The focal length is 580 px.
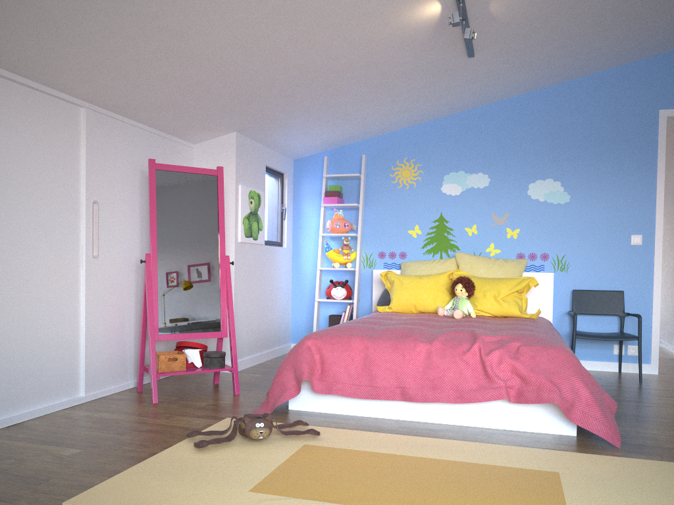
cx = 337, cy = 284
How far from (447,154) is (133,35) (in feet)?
10.1

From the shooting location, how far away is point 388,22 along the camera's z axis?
125 inches

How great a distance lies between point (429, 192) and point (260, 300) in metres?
1.78

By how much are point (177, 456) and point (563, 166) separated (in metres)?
3.93

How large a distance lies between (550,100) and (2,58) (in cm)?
404

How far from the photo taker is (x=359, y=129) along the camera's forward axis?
504 cm

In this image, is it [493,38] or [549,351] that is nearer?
[549,351]

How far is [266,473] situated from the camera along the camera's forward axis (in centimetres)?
230

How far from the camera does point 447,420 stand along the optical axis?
3098 millimetres

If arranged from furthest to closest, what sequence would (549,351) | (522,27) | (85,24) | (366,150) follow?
(366,150) → (522,27) → (549,351) → (85,24)

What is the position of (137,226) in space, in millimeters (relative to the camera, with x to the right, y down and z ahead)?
(-1334, -388, 3892)

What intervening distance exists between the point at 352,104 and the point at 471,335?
207 centimetres

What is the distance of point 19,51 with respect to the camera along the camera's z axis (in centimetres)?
271

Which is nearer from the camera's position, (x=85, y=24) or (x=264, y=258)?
(x=85, y=24)

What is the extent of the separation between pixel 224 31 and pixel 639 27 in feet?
9.54

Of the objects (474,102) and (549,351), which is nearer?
(549,351)

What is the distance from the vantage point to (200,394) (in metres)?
3.70

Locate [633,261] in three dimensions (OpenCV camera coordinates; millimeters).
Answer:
(2420, -189, 4756)

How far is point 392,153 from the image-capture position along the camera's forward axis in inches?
209

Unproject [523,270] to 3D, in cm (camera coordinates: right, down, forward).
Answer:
(154, -12, 481)

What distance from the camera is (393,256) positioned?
5.33 meters

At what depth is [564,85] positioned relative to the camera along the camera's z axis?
488 centimetres

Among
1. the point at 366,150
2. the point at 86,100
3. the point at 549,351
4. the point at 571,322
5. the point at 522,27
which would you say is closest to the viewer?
the point at 549,351
